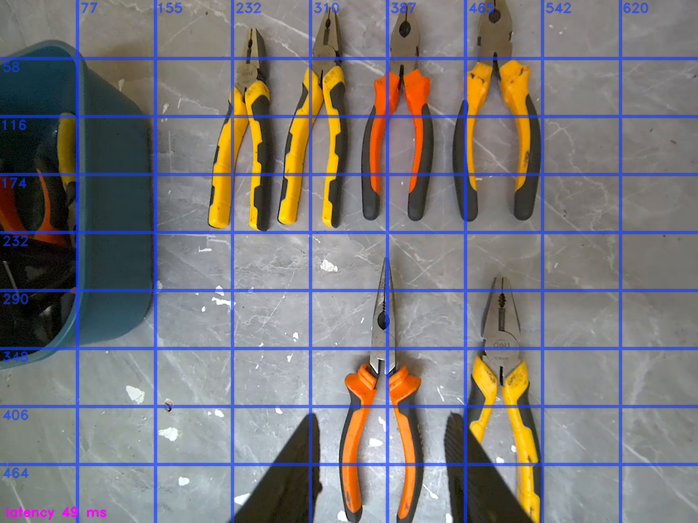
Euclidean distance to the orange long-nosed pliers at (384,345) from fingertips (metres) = 0.110
